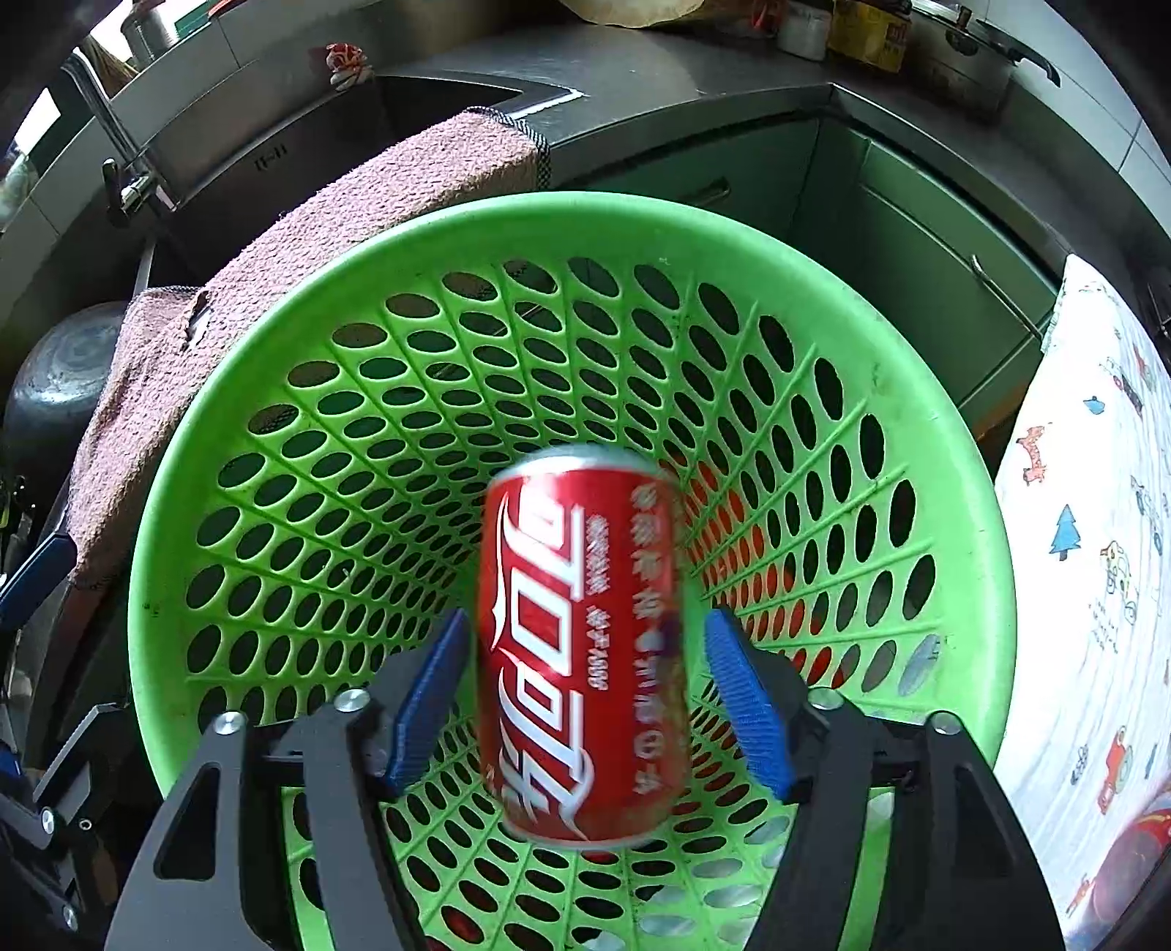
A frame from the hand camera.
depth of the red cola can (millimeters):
89
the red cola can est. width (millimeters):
47
